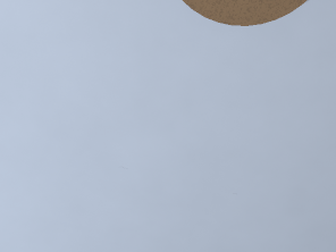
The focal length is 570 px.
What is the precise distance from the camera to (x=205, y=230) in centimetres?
45.7

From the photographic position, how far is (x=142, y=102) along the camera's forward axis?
388 mm

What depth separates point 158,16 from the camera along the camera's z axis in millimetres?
353

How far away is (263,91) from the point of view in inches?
15.07

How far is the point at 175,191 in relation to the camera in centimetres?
43.3
